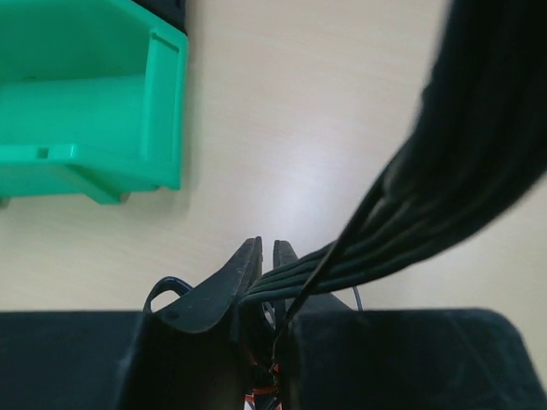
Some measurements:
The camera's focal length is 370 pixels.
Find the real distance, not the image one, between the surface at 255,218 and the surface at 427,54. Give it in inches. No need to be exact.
7 in

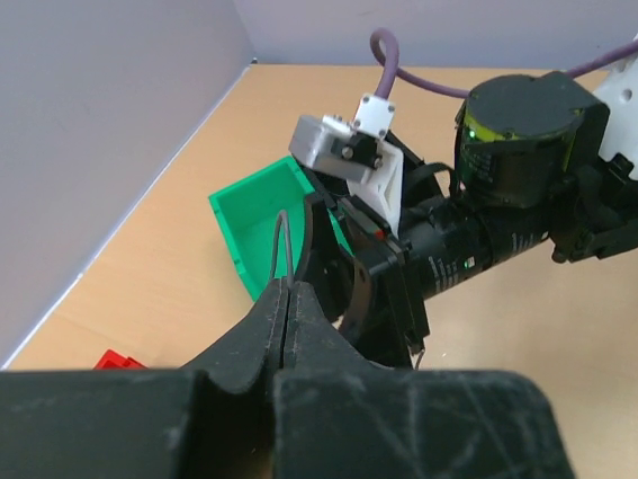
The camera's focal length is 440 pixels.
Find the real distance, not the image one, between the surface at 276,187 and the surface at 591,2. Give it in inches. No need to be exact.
20 in

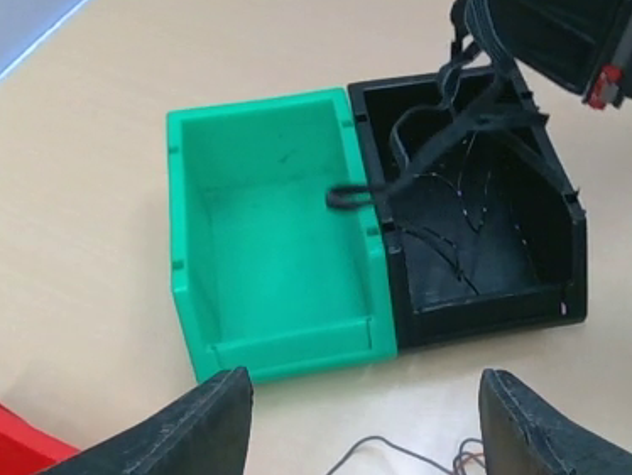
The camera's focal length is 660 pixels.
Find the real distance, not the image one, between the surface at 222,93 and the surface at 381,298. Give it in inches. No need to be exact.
11 in

